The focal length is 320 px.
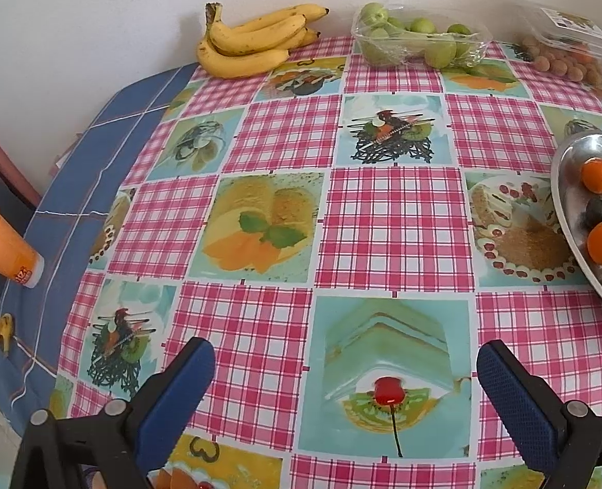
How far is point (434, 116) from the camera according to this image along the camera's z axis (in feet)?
1.022

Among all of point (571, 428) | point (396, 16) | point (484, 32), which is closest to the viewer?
point (571, 428)

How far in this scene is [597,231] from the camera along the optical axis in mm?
173

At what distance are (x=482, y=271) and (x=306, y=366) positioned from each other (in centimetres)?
15.2

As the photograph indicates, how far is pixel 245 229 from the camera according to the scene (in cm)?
29.3

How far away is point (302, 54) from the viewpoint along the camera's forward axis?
0.456 metres

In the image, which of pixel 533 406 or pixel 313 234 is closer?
pixel 533 406

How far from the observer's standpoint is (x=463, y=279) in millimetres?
218

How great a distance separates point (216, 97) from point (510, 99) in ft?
1.365

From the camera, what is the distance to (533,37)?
0.339 meters

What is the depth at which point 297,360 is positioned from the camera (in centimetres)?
21.9

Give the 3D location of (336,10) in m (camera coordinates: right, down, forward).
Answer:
(0.044, -0.394, 0.426)

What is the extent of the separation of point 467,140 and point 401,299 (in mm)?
190

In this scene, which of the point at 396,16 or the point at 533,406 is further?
the point at 396,16

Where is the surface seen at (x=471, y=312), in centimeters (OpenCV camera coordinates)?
(12.4, 5.0, 20.3)

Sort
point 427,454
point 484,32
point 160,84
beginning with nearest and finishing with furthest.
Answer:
point 427,454
point 484,32
point 160,84

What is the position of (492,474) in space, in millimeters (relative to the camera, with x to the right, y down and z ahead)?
(120, 154, 139)

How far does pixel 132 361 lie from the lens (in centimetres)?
25.2

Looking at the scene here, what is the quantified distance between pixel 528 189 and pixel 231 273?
0.285 meters

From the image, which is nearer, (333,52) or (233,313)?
(233,313)

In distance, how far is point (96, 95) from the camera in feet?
2.123

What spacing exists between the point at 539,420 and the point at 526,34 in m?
0.595

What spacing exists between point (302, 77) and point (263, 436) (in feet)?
1.409
